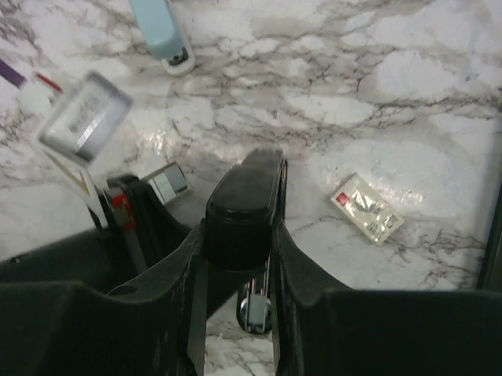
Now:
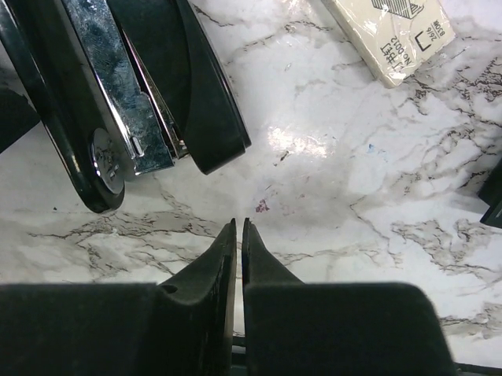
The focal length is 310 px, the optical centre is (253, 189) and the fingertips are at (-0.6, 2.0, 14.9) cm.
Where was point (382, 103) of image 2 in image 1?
[379, 255]
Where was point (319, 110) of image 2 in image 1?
[343, 259]
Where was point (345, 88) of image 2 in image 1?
[356, 248]
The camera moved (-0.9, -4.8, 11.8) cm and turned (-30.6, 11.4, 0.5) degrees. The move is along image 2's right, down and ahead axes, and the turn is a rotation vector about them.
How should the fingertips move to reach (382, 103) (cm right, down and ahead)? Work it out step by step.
In image 1: (379, 255)
Lens distortion: small
With the camera's turn undone = (379, 255) rotated by (30.6, -11.4, -0.5) degrees = (313, 84)
Disparity in x = 313 - 382 = -69 px
Pixels from centre = 313 - 253 = 60 px
Depth = (focal length × move right - pixels from centre × move ahead) / disparity = (310 × (-0.9) - 60 × 11.8) / (-69) = (-279 - 708) / (-69) = -987 / (-69) = 14.3 cm
Right of the camera = (x - centre x) × depth / focal length = (382 - 253) × 14.3 / 310 = 6.0 cm
Down from the camera = (y - centre y) × depth / focal length = (103 - 189) × 14.3 / 310 = -4.0 cm
From the fingertips = (right, down, depth) - fingertips = (6.0, -4.0, 14.3) - (-0.6, 2.0, 14.9) = (6.6, -6.0, -0.6) cm
Between the fingers? no
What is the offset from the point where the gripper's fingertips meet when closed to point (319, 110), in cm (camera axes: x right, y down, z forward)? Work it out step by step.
In image 1: (343, 259)
Lens distortion: small
With the camera's turn undone = (343, 259) rotated by (30.6, -11.4, -0.5) degrees = (279, 88)
Disparity in x = 279 - 319 = -40 px
Pixels from centre = 279 - 253 = 26 px
Depth = (focal length × move right - pixels from centre × move ahead) / disparity = (310 × (-0.9) - 26 × 11.8) / (-40) = (-279 - 306.8) / (-40) = -585.8 / (-40) = 14.6 cm
Right of the camera = (x - centre x) × depth / focal length = (319 - 253) × 14.6 / 310 = 3.1 cm
Down from the camera = (y - centre y) × depth / focal length = (110 - 189) × 14.6 / 310 = -3.7 cm
From the fingertips = (right, down, depth) - fingertips = (3.1, -3.7, 14.6) - (-0.6, 2.0, 14.9) = (3.7, -5.7, -0.3) cm
Between the fingers? no
